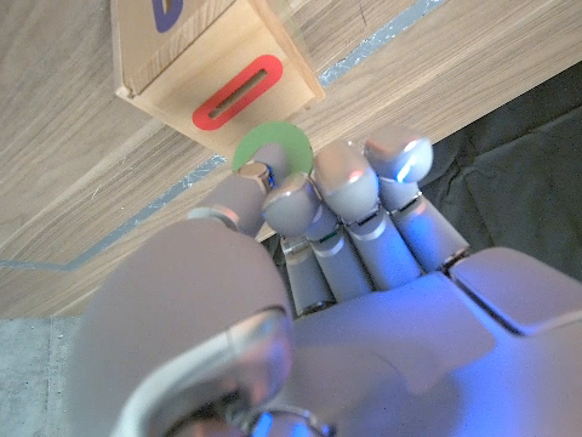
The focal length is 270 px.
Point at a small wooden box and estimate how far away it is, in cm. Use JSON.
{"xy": [215, 72], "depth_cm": 14.5}
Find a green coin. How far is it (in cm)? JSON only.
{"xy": [279, 132], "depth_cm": 12.7}
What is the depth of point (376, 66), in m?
0.29
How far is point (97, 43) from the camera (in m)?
0.19
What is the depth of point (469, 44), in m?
0.32
